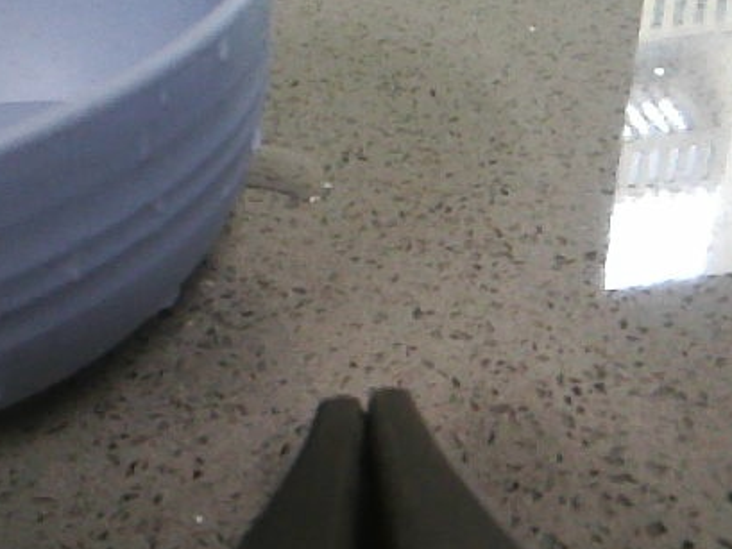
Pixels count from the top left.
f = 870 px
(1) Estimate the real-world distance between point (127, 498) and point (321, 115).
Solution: About 5.1 inches apart.
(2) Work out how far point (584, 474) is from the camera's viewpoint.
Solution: That's 5.9 inches.
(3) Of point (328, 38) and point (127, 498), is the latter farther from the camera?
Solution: No
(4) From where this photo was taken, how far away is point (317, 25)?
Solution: Approximately 11.6 inches.
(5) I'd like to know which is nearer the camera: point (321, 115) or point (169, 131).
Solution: It looks like point (169, 131) is nearer.
